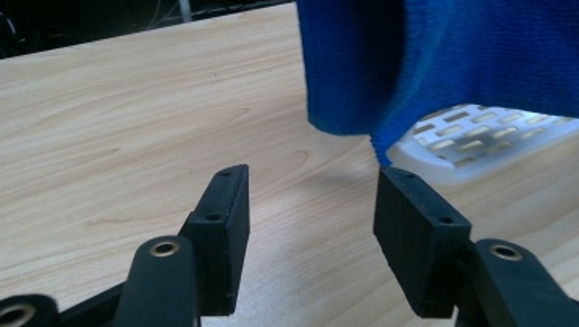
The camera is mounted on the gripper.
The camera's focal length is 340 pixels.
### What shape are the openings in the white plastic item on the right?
Small rounded rectangles

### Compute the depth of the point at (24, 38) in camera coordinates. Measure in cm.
139.2 centimeters.

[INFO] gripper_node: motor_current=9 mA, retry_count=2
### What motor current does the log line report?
The log line reports a motor current of 9 mA.

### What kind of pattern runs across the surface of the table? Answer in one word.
Woodgrain

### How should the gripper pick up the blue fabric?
Pinch a fold and lift gently

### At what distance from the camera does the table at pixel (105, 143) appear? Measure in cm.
24.0 centimeters.

